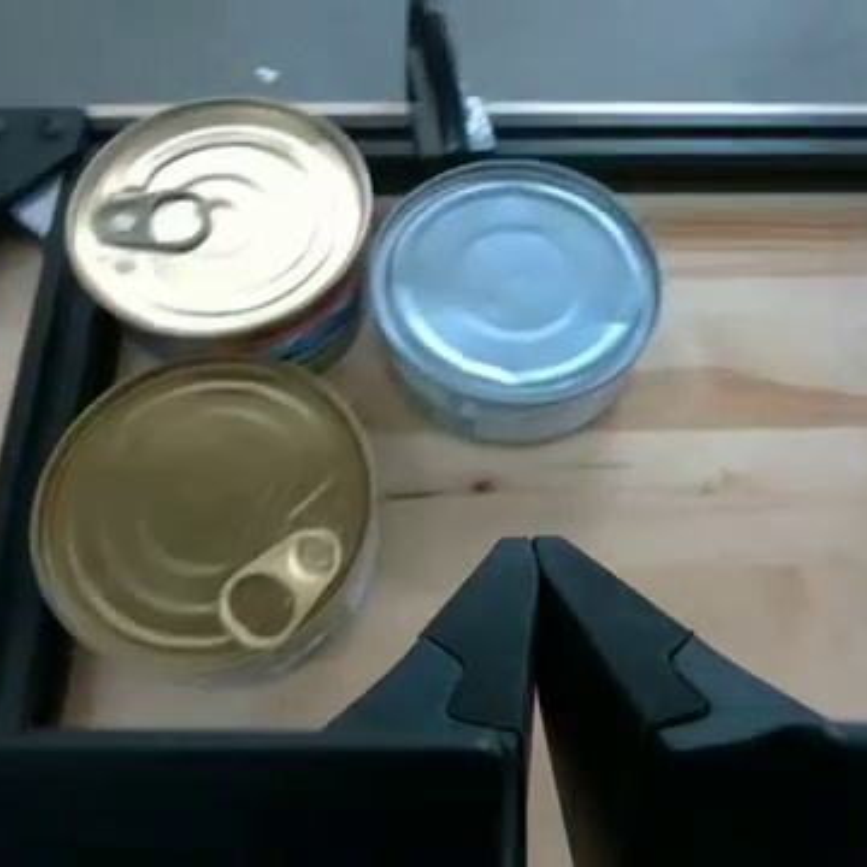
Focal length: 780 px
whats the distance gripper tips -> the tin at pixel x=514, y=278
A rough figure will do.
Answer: Roughly 5 inches.
